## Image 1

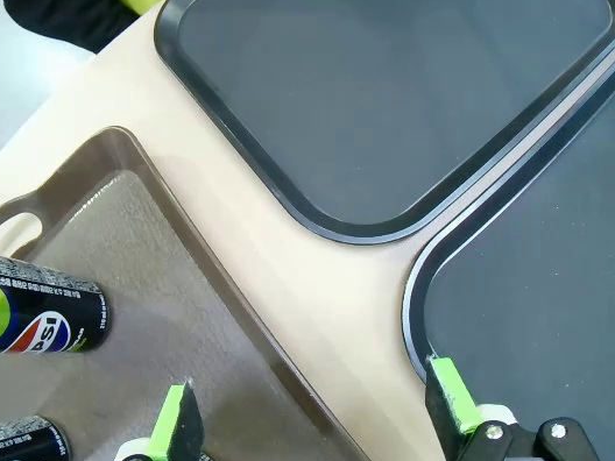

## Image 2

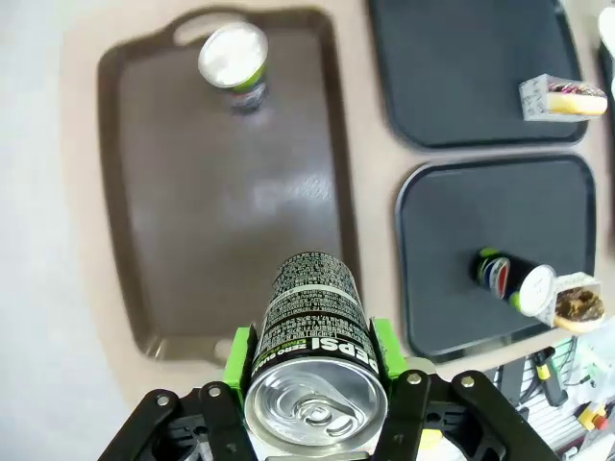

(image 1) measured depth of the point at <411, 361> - 22.7 centimeters.
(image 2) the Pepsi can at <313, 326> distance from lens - 13.7 centimeters.
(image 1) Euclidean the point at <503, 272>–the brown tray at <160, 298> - 21.2 centimeters.
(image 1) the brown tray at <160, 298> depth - 25.4 centimeters.
